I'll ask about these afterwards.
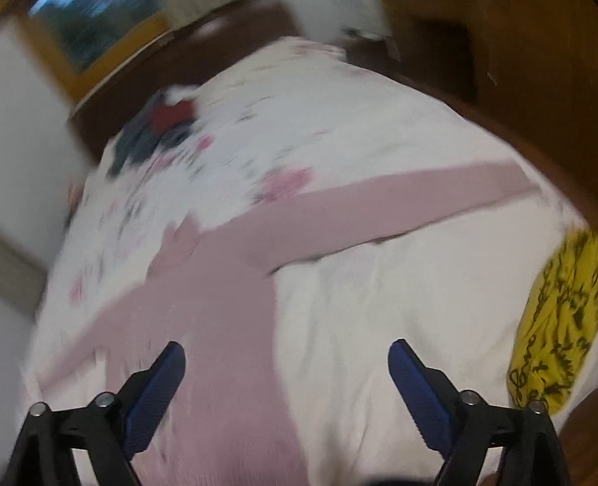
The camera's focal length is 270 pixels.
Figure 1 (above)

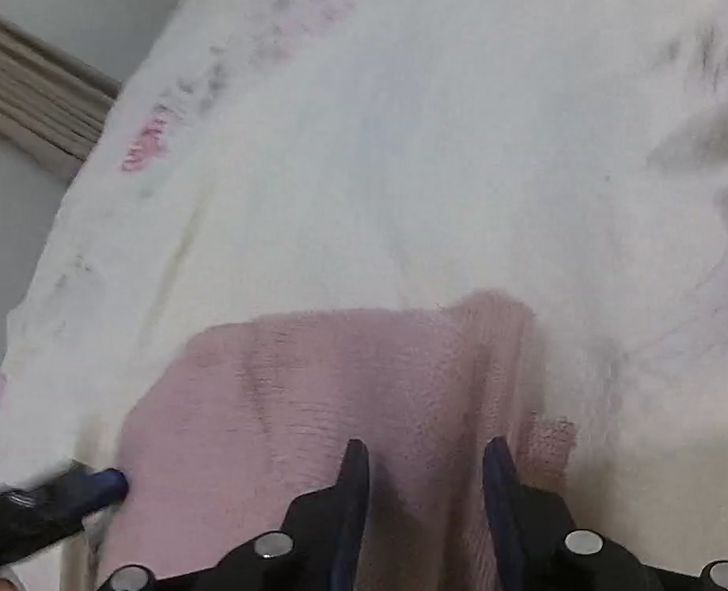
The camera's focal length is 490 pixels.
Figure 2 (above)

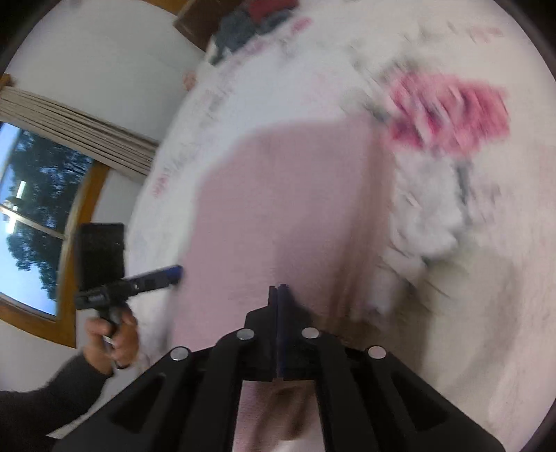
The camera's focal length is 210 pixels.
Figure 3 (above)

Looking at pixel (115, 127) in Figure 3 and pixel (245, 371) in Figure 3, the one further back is pixel (115, 127) in Figure 3.
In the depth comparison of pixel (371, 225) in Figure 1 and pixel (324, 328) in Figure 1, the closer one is pixel (324, 328) in Figure 1.
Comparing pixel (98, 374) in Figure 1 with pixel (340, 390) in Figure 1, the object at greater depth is pixel (98, 374) in Figure 1.
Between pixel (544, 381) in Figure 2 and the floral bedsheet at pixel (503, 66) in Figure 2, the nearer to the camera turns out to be pixel (544, 381) in Figure 2.
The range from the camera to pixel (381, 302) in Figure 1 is 319 mm.
